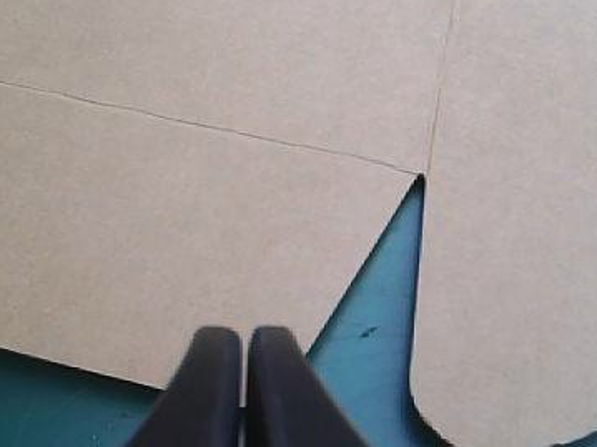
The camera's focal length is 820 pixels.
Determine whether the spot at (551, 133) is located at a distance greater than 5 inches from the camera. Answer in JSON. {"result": true}
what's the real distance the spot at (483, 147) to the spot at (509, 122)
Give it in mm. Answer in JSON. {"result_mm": 15}
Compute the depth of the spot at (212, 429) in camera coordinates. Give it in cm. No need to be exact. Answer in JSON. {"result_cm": 9}
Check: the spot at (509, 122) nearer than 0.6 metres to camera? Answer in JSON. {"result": true}
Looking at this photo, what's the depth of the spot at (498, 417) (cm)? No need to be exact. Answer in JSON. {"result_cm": 24}
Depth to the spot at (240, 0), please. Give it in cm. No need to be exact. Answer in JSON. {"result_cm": 32}
